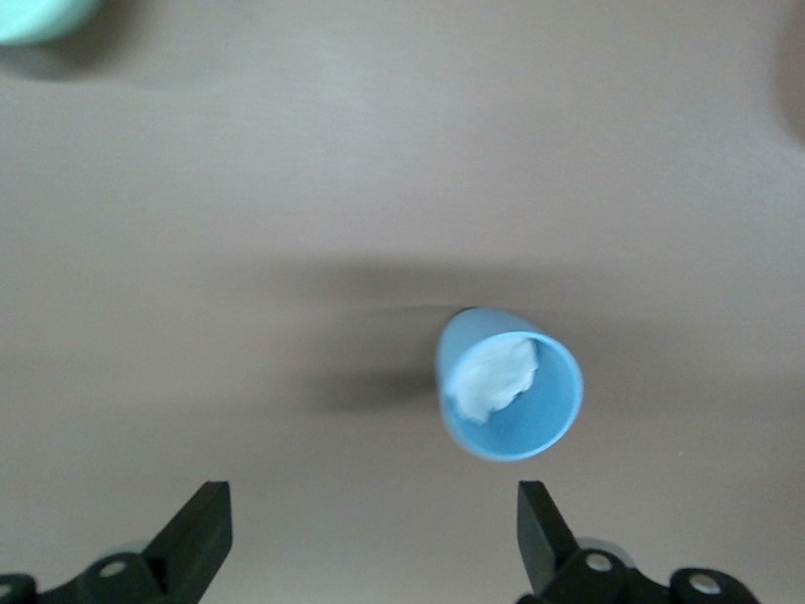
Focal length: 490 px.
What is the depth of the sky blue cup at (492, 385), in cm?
28.1
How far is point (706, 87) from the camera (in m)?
0.336
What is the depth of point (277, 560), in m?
0.403
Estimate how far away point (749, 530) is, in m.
0.431
